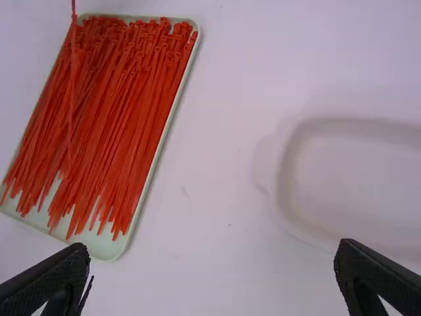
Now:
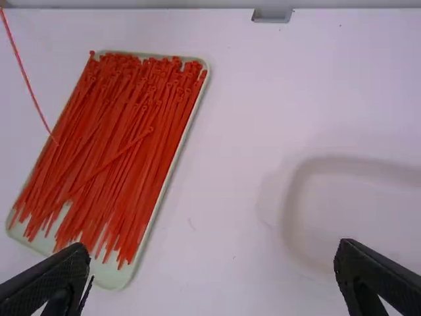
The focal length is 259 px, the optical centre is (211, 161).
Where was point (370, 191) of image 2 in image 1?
[368, 153]
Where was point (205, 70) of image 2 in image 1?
[196, 32]
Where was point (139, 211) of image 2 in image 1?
[131, 181]
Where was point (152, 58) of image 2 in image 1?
[139, 20]
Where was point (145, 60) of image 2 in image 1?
[131, 23]
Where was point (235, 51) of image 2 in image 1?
[228, 10]
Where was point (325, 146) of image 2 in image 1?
[323, 108]
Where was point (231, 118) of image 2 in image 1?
[224, 82]
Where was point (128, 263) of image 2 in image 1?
[123, 233]
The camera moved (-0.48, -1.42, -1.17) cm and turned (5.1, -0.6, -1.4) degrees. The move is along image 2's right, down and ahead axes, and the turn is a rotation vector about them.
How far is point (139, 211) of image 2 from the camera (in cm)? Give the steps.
In image 1: (131, 181)
Lens distortion: small
Corrected for the turn = (131, 181) rotated by (-5.1, 0.6, 1.4) degrees = (132, 202)
Parallax in y = 202 − 211 = -9 px, too small to triangulate
Estimated depth ≈ 36.8 cm
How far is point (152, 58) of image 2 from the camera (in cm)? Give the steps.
In image 1: (139, 20)
Lens distortion: small
Corrected for the turn = (139, 20) rotated by (-5.1, 0.6, 1.4) degrees = (148, 47)
Parallax in y = 47 − 58 = -11 px
Pixels from centre = 47 − 161 = -114 px
Depth = (focal length × move down − pixels from centre × move ahead) ÷ parallax = (259 × (-1.42) − (-114) × (-1.17)) ÷ (-11) = (-367.78 − 133.38) ÷ (-11) = -501.16 ÷ (-11) = 45.6 cm
